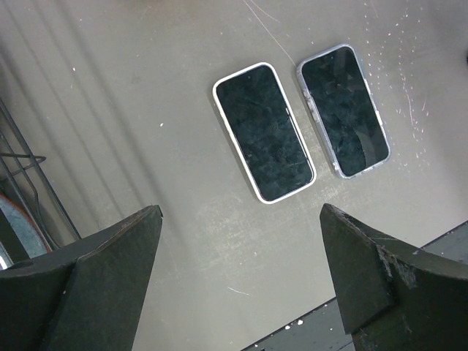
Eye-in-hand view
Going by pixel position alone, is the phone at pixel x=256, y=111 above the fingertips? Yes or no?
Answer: yes
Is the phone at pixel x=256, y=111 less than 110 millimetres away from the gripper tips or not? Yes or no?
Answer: no
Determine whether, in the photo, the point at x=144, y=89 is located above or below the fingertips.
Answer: above
